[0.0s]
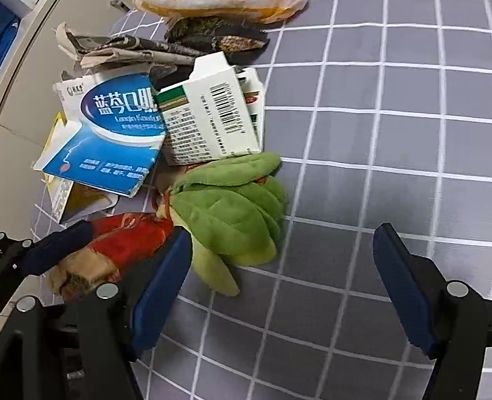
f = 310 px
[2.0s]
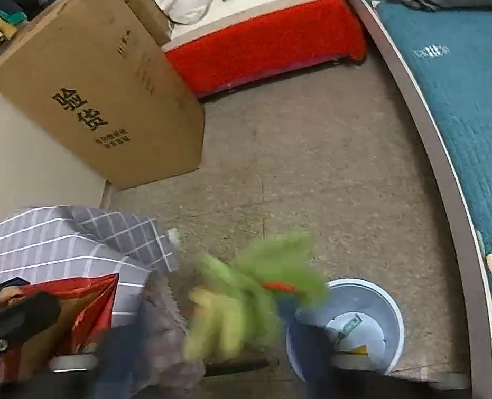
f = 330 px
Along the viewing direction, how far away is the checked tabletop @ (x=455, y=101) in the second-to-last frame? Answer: about 134 mm
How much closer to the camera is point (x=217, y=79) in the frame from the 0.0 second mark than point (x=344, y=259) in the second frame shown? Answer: 774 mm
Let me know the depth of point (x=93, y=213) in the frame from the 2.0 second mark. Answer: about 495 mm
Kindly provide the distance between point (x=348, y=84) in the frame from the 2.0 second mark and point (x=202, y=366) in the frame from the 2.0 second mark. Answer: about 1206 mm
